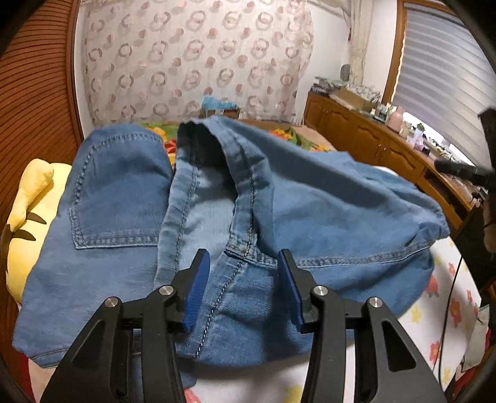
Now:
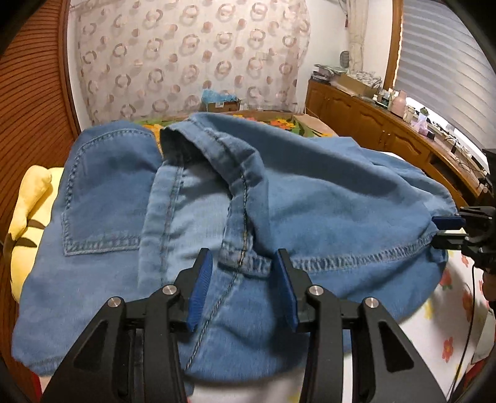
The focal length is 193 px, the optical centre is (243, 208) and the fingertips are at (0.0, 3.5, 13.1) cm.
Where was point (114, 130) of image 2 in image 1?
[124, 132]
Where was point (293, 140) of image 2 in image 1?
[295, 151]
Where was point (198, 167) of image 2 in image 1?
[209, 169]
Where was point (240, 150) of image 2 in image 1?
[252, 155]
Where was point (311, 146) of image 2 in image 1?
[311, 159]
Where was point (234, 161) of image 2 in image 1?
[246, 164]
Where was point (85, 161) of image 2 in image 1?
[96, 159]
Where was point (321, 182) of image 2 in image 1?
[319, 192]
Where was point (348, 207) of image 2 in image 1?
[341, 216]
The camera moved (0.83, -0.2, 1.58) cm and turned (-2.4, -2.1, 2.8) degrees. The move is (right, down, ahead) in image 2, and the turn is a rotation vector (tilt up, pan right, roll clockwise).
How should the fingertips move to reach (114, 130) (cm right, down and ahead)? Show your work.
In image 1: (124, 132)
Lens distortion: too large to triangulate
Depth ≈ 15.5 cm
Right of the camera ≈ -13.5 cm
Down from the camera ≈ -8.2 cm
From the fingertips = (right, down, depth) - fingertips = (-13.5, -8.2, 15.5) - (0.0, 3.5, 13.1) = (-13.5, -11.7, 2.4) cm
Is that point where the fingertips would close? no
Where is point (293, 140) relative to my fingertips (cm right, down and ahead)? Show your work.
In image 1: (295, 151)
Lens distortion: small
Corrected for the turn = (295, 151) rotated by (2.4, 2.1, -2.8) degrees = (300, 139)
Parallax in x = 300 - 293 = 7 px, too small to triangulate
Depth ≈ 16.0 cm
Right of the camera ≈ 4.5 cm
Down from the camera ≈ -6.0 cm
From the fingertips = (right, down, depth) - fingertips = (4.5, -6.0, 16.0) - (0.0, 3.5, 13.1) = (4.5, -9.5, 2.9) cm
Is that point where the fingertips would close? no
